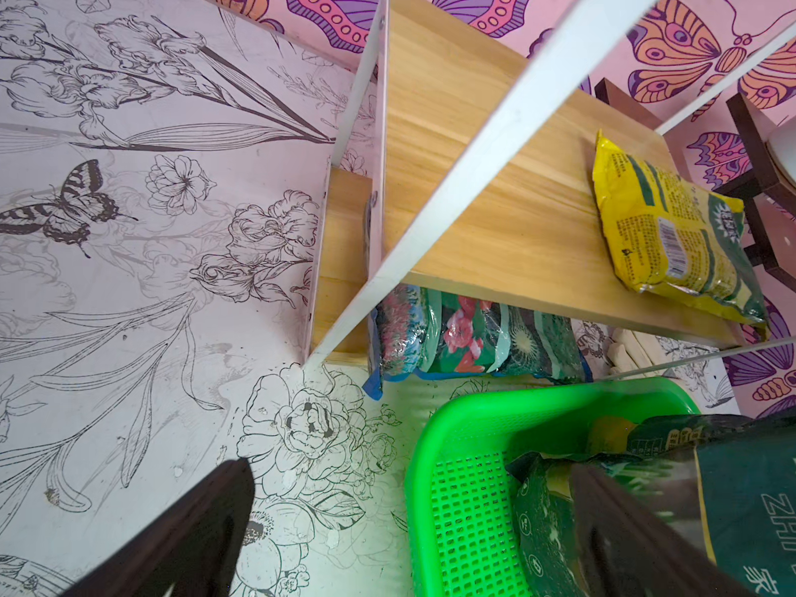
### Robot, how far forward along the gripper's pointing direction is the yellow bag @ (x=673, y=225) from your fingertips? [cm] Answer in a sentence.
The forward offset of the yellow bag @ (x=673, y=225) from the gripper's fingertips along the gripper's pointing direction is 14.7 cm.

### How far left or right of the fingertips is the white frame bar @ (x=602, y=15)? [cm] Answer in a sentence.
The lateral shift required before the jaws line up with the white frame bar @ (x=602, y=15) is 3.3 cm to the right.

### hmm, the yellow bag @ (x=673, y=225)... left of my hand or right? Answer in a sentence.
The lateral correction needed for the yellow bag @ (x=673, y=225) is to the right.

